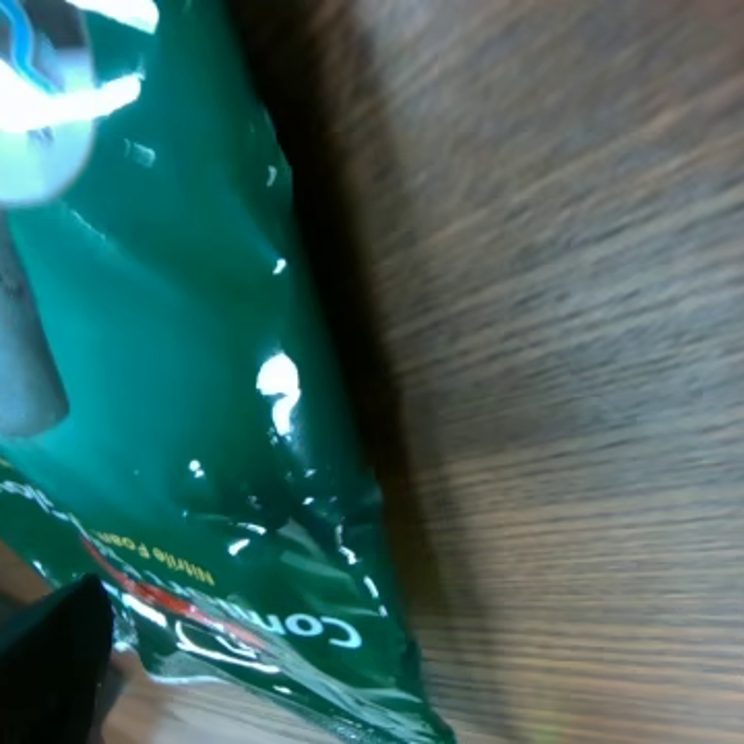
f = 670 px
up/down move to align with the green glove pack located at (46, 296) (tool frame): Up: 0.05 meters
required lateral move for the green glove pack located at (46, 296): Left
